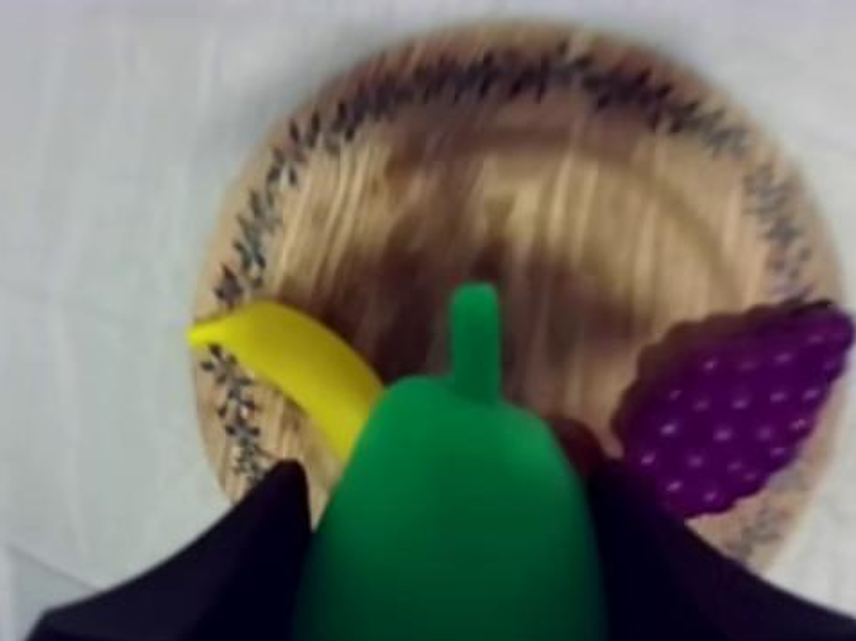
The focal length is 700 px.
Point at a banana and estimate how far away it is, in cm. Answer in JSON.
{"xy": [294, 360], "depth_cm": 28.8}
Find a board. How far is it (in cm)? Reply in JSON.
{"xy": [570, 185], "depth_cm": 29.9}
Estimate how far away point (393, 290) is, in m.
0.32
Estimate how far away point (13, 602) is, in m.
0.37
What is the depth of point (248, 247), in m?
0.31
